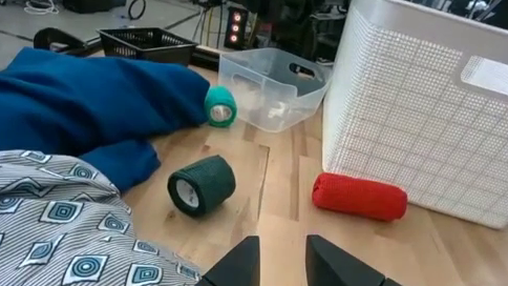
Q: If the pale patterned garment near <32, 260> were slid straight up to the top edge of the photo, would it still be in the left half?
A: yes
Q: If I add a logo on one half, which half makes it overlap the pink-red cylinder near <358, 196>, left or right?
A: right
